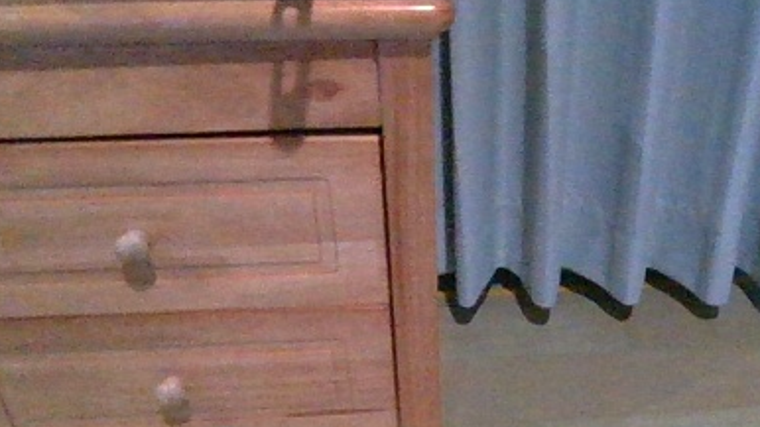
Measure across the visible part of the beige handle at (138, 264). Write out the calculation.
Real span ≈ 4.4 cm
Edge pixels: (127, 233), (146, 286)
Span in pixels = sqrt((146 - 127)^2 + (286 - 233)^2) = 56 px
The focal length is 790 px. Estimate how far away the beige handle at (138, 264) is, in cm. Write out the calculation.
Depth = focal length * real span / span in pixels = 790 * 4.4 / 56 = 62.1 cm
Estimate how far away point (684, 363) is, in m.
1.07
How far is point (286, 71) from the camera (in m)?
0.55
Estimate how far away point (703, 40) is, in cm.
90.6
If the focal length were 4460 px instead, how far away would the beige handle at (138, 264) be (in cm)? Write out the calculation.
Depth = focal length * real span / span in pixels = 4460 * 4.4 / 56 = 350.4 cm
